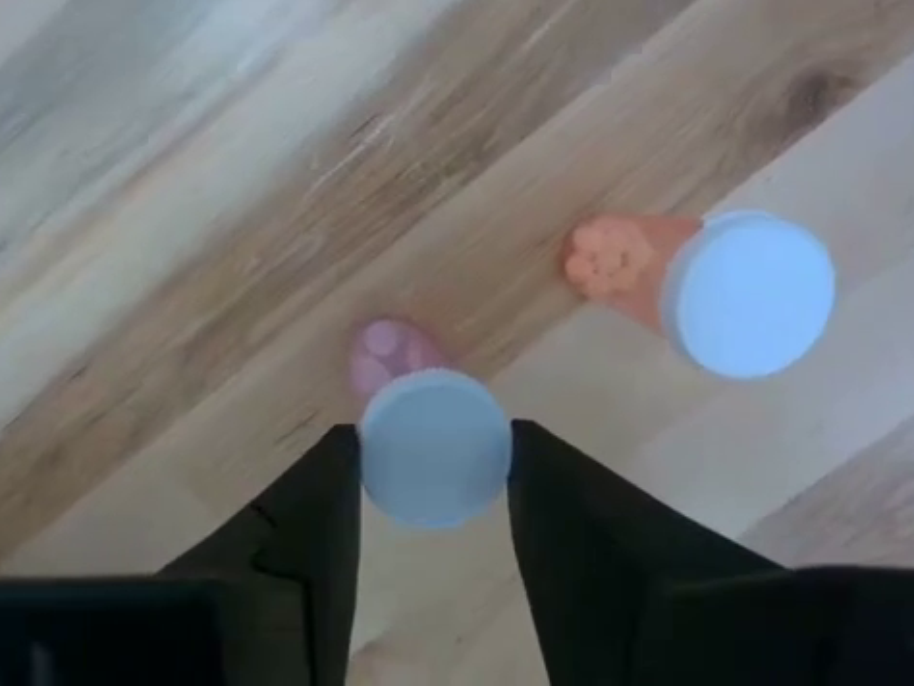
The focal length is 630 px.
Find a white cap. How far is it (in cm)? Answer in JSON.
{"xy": [747, 293], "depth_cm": 9.8}
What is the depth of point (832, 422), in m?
0.175
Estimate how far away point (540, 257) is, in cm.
15.8
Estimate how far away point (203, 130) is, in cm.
14.5
